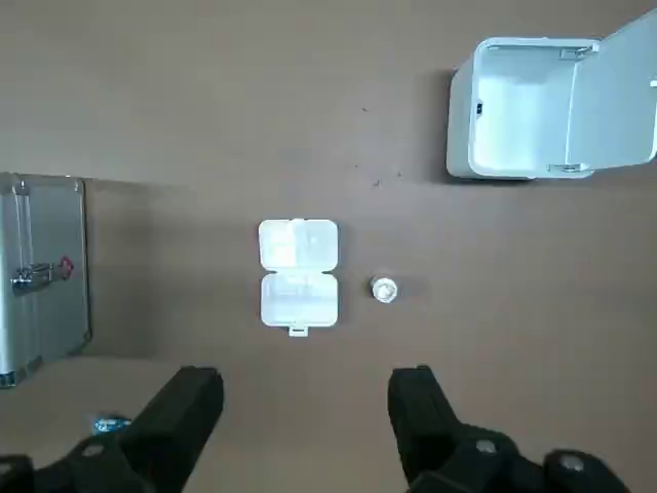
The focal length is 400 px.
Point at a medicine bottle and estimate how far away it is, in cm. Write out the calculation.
Position in the image: (384, 290)
Edge pixels: (370, 290), (397, 290)
Apparent size = 397 - 370 = 27 px
Actual size ~ 3.8 cm
Distance from the camera = focal length * actual size / apparent size = 400 * 3.8 / 27 = 56.3 cm
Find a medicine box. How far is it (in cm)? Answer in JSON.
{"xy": [299, 273], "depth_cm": 57.3}
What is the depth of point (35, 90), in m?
0.56
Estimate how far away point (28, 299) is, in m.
0.47
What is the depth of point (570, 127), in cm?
47.5
